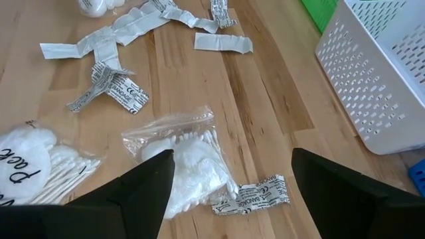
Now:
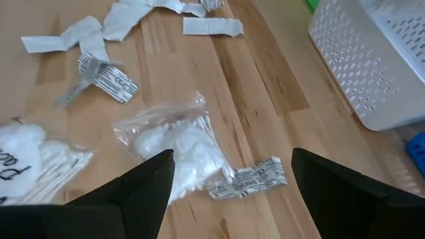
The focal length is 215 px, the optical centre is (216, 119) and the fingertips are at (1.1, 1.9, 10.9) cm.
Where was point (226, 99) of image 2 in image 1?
[233, 115]
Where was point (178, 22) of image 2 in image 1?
[190, 37]
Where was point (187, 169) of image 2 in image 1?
[192, 183]
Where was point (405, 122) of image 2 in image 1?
[408, 148]
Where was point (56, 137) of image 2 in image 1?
[66, 142]
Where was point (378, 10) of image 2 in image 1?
[382, 37]
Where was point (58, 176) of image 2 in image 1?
[65, 182]
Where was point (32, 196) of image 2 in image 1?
[38, 201]
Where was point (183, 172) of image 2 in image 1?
[189, 185]
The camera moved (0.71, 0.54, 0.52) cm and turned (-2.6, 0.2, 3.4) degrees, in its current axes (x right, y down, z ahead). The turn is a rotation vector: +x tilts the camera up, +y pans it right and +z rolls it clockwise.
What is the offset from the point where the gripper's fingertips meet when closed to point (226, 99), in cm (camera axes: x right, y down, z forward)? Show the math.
Same point in image 1: (233, 115)
Lens distortion: small
Corrected for the turn = (233, 115) rotated by (2.6, -0.2, -3.4) degrees = (232, 104)
Disparity in x = 232 - 226 = 6 px, too small to triangulate
Depth ≈ 25.0 cm
Right of the camera = (x - centre x) * depth / focal length = (226 - 216) * 25.0 / 215 = 1.2 cm
Down from the camera = (y - centre y) * depth / focal length = (99 - 119) * 25.0 / 215 = -2.3 cm
Offset = (right, down, depth) - fingertips = (1.2, -2.3, 25.0) - (1.1, 1.9, 10.9) = (0.1, -4.2, 14.1) cm
Between the fingers? no
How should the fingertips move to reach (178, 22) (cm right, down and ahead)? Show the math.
Same point in image 1: (190, 37)
Lens distortion: small
Corrected for the turn = (190, 37) rotated by (2.6, -0.2, -3.4) degrees = (184, 27)
Disparity in x = 184 - 178 = 6 px, too small to triangulate
Depth ≈ 30.1 cm
Right of the camera = (x - centre x) * depth / focal length = (178 - 216) * 30.1 / 215 = -5.3 cm
Down from the camera = (y - centre y) * depth / focal length = (22 - 119) * 30.1 / 215 = -13.6 cm
Offset = (right, down, depth) - fingertips = (-5.3, -13.6, 30.1) - (1.1, 1.9, 10.9) = (-6.4, -15.5, 19.2) cm
Between the fingers? no
